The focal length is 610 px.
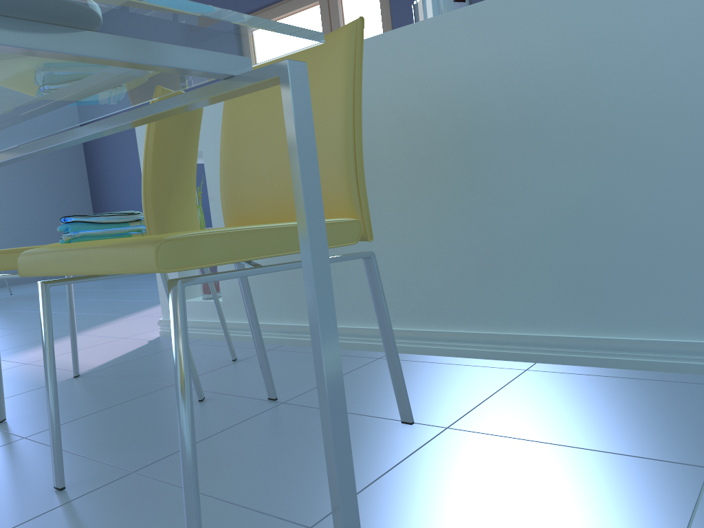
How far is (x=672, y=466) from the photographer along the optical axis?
2.66 ft

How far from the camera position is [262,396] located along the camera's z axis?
1.34 m

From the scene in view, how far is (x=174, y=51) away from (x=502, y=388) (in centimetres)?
89

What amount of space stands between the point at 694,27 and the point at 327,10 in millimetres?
3590

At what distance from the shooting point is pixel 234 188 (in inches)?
46.3

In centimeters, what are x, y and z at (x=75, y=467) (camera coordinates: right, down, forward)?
(-47, 35, 104)

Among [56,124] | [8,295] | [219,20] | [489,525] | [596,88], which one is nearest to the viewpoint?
[219,20]

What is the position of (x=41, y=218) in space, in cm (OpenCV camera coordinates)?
(-308, -45, 606)

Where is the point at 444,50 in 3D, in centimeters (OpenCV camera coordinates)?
(21, -49, 139)

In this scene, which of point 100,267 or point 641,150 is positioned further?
point 641,150

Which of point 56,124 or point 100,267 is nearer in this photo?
point 100,267

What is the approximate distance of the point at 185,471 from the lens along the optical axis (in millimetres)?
721

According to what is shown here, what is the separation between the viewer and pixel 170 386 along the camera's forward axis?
1.52 metres

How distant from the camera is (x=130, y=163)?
19.5 feet

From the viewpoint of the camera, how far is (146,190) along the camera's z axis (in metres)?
1.31

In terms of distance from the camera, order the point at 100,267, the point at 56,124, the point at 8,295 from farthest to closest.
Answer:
the point at 8,295
the point at 56,124
the point at 100,267

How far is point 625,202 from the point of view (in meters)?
1.21

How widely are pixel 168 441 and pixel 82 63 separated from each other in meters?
0.71

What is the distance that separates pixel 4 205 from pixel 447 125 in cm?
562

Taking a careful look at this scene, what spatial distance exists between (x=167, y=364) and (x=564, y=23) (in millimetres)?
1342

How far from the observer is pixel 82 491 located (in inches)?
37.2

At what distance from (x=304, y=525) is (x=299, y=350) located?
985mm

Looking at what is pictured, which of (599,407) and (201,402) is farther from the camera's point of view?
(201,402)
